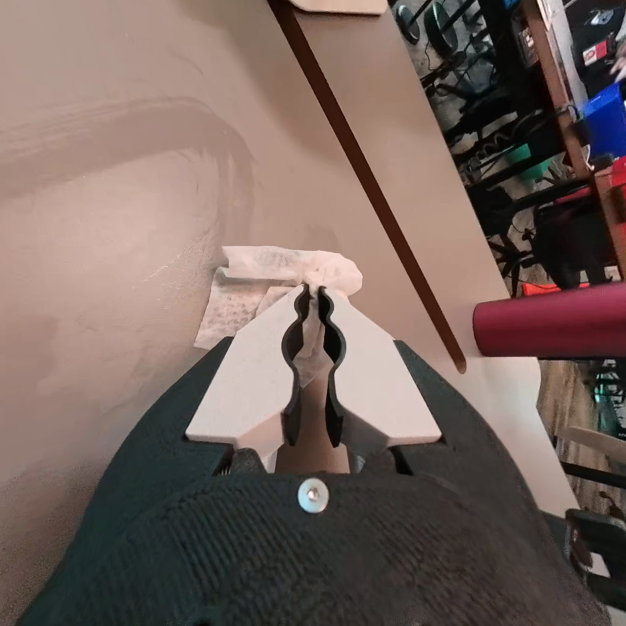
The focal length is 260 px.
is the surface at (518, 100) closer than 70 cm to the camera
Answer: No.
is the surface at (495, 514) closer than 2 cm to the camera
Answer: No.
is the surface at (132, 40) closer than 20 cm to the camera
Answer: Yes.
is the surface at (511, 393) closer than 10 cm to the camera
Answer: No.
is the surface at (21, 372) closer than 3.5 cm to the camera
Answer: No.
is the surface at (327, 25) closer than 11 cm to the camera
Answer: No.
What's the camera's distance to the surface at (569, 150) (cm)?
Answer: 96.5 cm.
